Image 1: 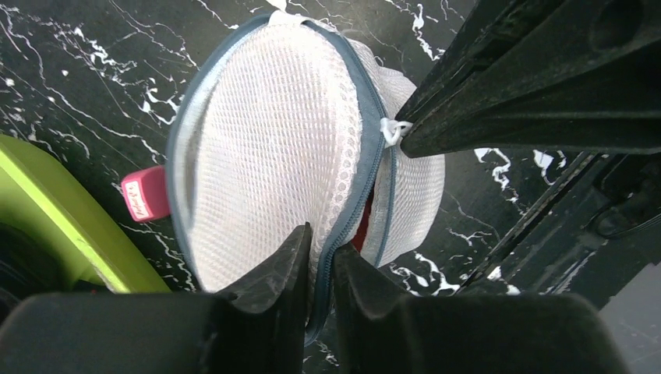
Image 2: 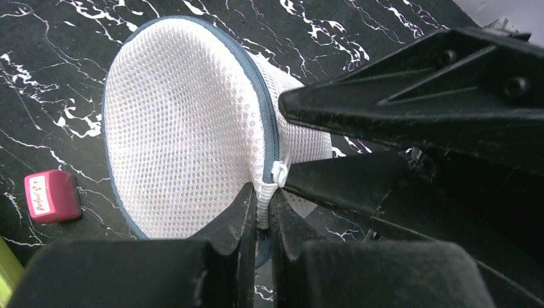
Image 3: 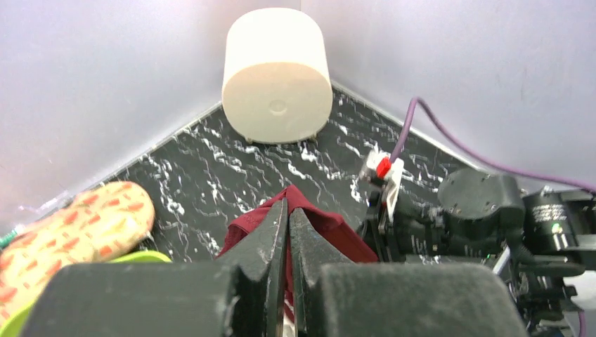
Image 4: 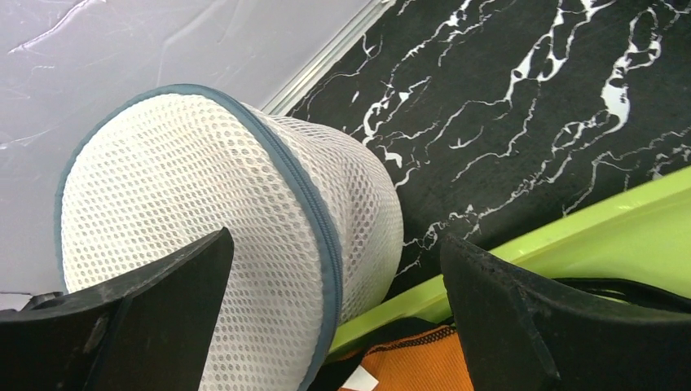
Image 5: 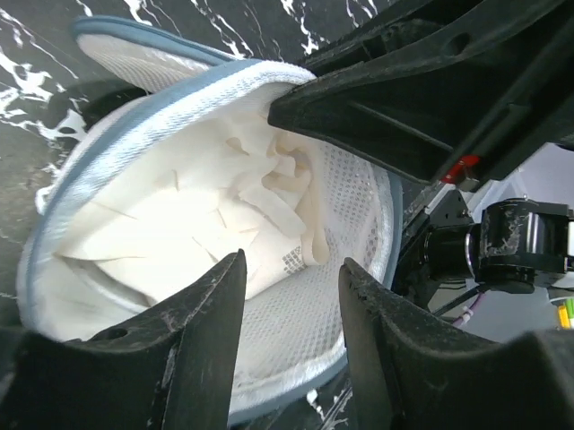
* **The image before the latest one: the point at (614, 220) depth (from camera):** 15.7 centimeters
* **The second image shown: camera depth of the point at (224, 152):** 15.6 centimeters
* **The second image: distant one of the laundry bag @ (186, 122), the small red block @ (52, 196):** the small red block
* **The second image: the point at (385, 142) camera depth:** 9.9 centimeters
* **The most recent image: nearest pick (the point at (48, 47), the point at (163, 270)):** the point at (163, 270)
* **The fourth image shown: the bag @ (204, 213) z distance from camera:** 15.6 centimeters
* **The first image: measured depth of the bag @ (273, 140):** 16.2 centimeters
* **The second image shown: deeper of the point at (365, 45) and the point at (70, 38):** the point at (365, 45)
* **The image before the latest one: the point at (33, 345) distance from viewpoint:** 5.5 centimeters
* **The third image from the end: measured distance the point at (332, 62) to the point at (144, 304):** 92.6 centimeters
